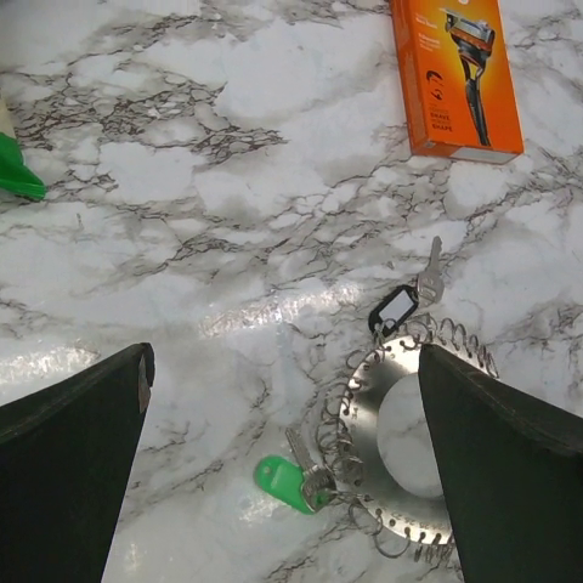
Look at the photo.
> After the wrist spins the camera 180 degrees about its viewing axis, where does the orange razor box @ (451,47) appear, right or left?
left
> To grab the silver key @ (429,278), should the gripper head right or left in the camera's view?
right
